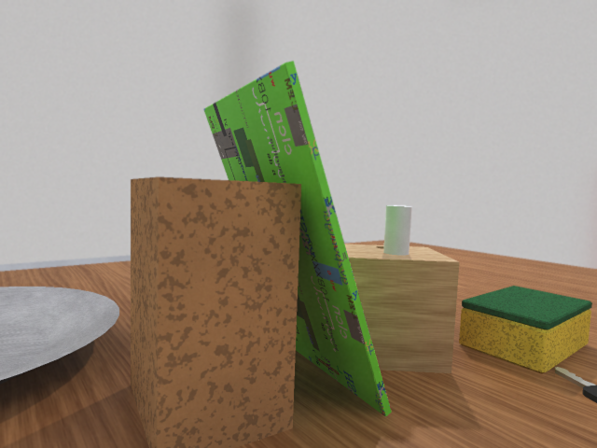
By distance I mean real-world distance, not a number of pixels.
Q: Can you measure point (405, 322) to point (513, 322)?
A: 0.086 m.
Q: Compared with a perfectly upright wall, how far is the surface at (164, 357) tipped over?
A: 0°.
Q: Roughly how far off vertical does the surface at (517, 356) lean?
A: 0°.
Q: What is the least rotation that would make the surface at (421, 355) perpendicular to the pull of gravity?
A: 90°.
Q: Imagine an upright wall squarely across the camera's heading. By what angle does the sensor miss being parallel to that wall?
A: 5°.
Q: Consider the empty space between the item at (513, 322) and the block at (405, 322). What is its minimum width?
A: 0.025 m.
